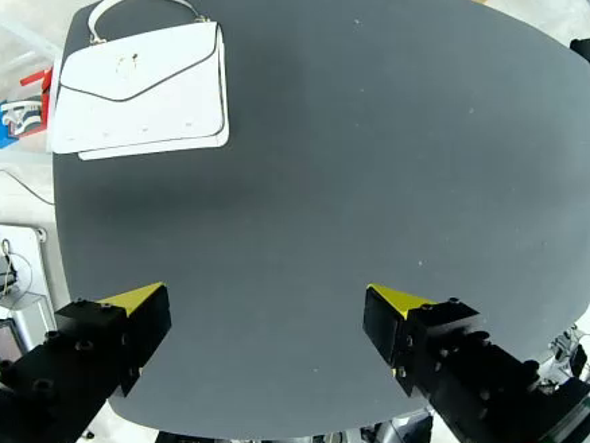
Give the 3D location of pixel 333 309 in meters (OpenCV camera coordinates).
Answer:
(0.048, 0.108, 0.340)

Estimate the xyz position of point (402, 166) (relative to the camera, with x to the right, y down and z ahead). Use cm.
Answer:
(13.0, -6.3, 32.3)

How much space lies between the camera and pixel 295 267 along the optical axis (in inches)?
12.88

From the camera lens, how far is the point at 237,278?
322 mm

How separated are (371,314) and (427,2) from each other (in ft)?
1.420

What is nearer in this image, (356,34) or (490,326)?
(356,34)

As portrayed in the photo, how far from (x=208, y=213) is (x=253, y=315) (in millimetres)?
135

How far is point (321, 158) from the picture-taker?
1.023 feet

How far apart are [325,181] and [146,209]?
0.688 ft

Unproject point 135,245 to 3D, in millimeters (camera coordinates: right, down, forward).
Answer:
(-190, 33, 305)

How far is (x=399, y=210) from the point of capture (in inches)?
13.00

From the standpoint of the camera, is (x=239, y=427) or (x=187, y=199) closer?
(x=187, y=199)

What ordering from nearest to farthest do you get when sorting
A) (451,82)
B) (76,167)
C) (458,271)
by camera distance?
(76,167) → (451,82) → (458,271)

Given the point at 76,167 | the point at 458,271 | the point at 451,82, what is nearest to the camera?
the point at 76,167

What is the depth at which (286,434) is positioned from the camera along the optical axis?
372 millimetres

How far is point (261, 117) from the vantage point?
0.299m

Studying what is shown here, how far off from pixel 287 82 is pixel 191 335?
331mm

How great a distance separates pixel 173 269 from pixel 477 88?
48.1cm

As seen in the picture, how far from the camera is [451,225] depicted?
34.2 centimetres

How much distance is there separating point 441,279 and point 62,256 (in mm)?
521

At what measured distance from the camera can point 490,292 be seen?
0.369 metres

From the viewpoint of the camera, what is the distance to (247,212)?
312 millimetres

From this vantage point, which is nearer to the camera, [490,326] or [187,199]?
[187,199]
